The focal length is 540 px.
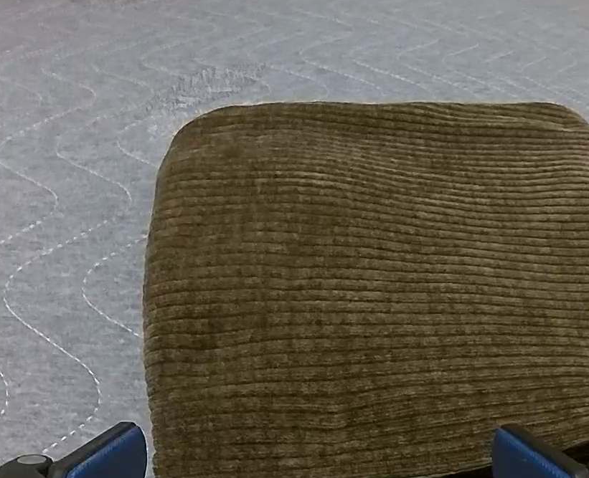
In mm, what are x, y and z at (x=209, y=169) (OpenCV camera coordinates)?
(-53, -44, 331)

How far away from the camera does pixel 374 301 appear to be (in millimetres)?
272

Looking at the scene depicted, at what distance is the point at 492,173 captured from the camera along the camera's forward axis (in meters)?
0.352

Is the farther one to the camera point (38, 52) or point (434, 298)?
point (38, 52)

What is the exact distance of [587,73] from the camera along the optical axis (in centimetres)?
67.3

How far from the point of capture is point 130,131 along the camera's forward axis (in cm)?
47.1

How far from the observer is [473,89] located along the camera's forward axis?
0.578 meters

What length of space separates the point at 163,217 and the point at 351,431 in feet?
0.530

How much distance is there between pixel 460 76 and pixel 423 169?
1.001 ft

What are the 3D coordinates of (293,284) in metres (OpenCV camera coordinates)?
(-0.001, 0.023, 0.274)

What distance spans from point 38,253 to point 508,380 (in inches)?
12.70

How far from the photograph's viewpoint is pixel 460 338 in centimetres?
26.1

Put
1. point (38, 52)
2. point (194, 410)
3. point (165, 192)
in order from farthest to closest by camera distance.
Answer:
point (38, 52) → point (165, 192) → point (194, 410)

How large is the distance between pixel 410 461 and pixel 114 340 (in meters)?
0.194

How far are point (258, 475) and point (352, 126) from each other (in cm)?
24.6

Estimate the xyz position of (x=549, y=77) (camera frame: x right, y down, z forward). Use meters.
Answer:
(0.330, -0.223, 0.636)

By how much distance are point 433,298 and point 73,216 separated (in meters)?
0.275

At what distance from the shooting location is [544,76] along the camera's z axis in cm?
63.4

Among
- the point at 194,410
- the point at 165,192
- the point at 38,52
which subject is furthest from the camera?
the point at 38,52

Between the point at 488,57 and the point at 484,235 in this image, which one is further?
the point at 488,57

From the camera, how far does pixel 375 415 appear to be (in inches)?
9.15

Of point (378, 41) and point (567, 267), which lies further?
point (378, 41)

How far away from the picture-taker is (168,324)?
25.8cm
